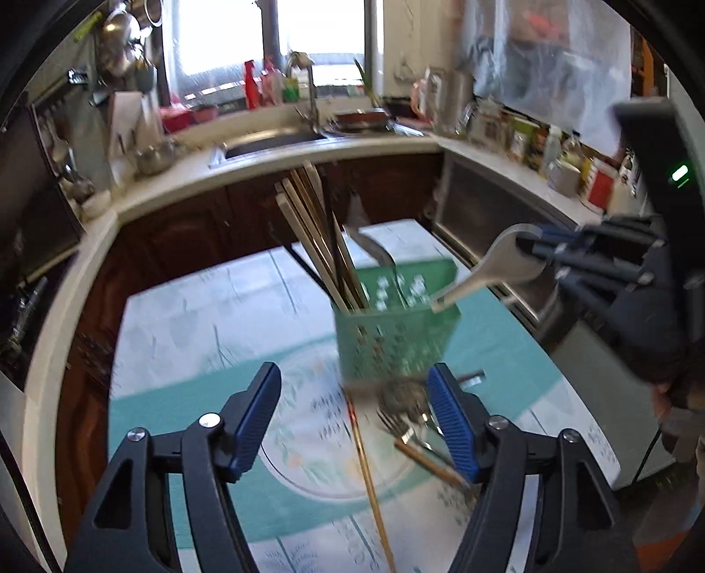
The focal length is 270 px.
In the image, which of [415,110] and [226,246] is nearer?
[226,246]

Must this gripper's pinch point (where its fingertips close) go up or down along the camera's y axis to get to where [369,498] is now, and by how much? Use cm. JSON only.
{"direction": "down", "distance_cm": 18.4}

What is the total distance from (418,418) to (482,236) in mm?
783

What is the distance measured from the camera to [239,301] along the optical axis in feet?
1.476

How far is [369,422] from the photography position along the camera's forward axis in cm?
30.6

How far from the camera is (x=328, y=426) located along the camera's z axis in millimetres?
303

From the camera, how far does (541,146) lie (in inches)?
26.83

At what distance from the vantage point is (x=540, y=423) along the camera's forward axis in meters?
0.279

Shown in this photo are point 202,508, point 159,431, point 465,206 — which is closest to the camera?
point 202,508

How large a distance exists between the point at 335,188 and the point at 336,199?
0.046 m

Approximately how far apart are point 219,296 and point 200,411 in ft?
0.730

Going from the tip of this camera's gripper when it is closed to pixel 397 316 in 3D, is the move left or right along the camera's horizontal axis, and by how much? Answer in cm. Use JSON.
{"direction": "right", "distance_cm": 4.2}

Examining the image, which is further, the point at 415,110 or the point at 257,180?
the point at 415,110

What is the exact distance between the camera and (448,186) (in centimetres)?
94.5

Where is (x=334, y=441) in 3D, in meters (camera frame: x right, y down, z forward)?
(-0.019, 0.168, 0.289)

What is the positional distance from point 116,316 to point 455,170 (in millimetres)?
1187

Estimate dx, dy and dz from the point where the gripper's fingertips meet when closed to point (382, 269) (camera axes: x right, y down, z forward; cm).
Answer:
(3.3, -6.5, 14.7)

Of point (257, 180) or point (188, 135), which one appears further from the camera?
point (188, 135)

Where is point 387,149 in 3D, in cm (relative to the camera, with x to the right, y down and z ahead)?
(12.6, -51.2, 82.3)

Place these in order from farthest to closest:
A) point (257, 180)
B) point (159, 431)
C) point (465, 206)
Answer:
point (465, 206), point (257, 180), point (159, 431)

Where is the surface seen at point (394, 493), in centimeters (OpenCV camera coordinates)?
(4.8, 21.5, 24.2)

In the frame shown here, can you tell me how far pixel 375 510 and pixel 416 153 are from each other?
1.026 metres

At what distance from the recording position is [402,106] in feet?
3.639

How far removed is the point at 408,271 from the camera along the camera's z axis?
0.284m

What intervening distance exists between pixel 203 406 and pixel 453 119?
123.3 cm

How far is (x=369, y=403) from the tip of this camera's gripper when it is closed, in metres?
0.218

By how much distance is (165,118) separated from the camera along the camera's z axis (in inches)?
39.29
